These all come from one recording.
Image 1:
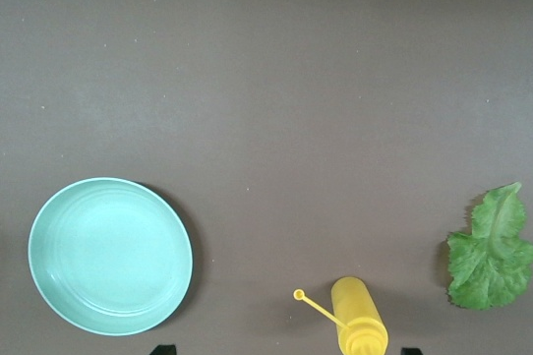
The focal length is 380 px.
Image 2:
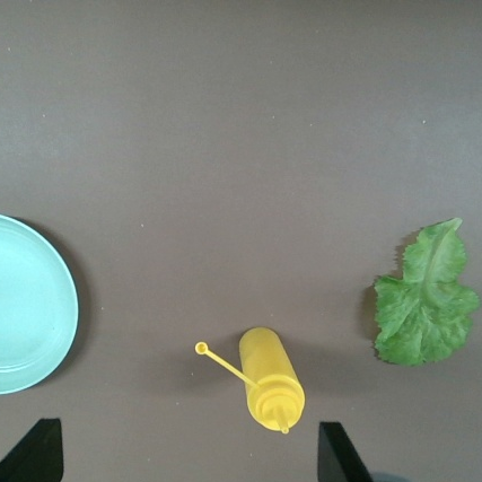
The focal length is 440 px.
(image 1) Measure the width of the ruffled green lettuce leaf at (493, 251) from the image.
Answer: 9.6 cm.
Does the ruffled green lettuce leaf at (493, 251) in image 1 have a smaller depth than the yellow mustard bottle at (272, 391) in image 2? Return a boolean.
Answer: False
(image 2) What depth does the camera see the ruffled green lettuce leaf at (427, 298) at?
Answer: 47.1 cm.
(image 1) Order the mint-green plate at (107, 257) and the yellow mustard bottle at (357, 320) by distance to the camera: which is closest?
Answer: The yellow mustard bottle.
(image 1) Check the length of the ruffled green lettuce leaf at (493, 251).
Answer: 13.8 cm.
